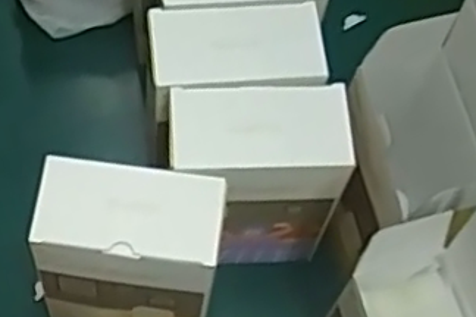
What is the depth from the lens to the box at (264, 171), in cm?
64.5
